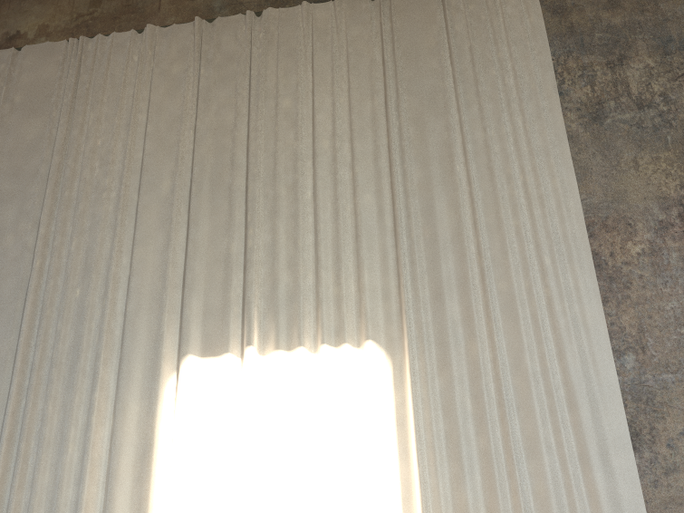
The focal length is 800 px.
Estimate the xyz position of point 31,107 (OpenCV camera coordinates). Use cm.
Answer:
(-342, -163, 882)

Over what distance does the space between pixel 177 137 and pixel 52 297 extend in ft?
6.91

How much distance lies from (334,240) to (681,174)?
10.4ft

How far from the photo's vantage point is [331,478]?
607cm

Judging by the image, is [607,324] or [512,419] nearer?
[512,419]

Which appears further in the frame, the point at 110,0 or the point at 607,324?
the point at 110,0

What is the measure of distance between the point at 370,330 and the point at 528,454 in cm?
164

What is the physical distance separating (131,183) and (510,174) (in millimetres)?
3712

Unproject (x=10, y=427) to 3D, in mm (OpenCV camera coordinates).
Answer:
(-2869, 1470, 6659)

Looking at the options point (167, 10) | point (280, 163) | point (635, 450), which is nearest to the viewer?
point (635, 450)

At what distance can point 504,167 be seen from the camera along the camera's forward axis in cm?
750

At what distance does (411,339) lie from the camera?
6.62 m

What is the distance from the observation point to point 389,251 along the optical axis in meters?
7.20

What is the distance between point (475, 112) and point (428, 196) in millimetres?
1070

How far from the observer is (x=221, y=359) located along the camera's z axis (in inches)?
267

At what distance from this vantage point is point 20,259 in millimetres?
7687

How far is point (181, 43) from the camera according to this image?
9.04 metres

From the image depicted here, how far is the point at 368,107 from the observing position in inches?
320

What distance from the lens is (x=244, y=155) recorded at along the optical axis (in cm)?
804

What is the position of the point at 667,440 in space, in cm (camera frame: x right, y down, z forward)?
(249, 141, 610)

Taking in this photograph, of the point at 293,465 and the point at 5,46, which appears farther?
the point at 5,46

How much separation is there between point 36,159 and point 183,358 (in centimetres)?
308

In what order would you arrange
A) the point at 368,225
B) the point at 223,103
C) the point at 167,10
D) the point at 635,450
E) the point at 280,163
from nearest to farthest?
the point at 635,450, the point at 368,225, the point at 280,163, the point at 223,103, the point at 167,10
